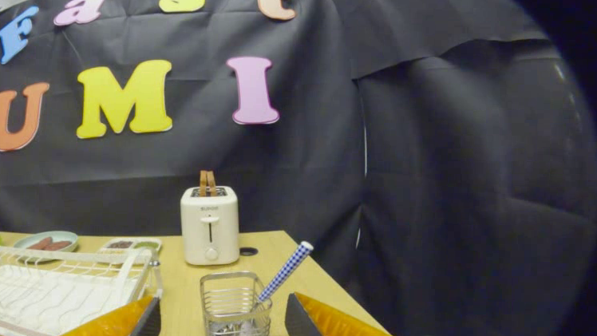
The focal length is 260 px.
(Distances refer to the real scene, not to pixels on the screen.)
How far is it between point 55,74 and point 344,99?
3.682 ft

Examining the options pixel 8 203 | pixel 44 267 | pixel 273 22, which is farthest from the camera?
pixel 273 22

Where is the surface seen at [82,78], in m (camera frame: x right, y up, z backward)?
(-0.714, 0.412, -0.618)

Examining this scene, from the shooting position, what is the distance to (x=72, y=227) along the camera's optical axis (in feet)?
1.957

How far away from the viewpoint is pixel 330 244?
0.968 metres

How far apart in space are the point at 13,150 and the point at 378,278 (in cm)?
149.7

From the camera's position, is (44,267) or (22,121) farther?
(22,121)

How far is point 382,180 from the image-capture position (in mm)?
902

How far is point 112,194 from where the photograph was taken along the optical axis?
0.671 meters

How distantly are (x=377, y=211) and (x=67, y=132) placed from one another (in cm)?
115.7

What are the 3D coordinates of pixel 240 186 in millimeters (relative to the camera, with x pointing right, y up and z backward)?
(-194, -70, -850)

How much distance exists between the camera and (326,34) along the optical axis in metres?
0.999

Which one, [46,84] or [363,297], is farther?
[363,297]

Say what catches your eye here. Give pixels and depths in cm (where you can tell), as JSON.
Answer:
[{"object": "basket", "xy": [234, 317], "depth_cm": 20.7}, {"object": "white toaster", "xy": [209, 225], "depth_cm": 47.7}, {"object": "spoon", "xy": [286, 270]}, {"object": "white wire dish rack", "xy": [38, 289]}]

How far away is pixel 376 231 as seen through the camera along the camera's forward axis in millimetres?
913

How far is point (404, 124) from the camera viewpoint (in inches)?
31.29

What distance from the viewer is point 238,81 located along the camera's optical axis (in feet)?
2.798

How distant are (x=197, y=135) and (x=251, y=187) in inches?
10.65
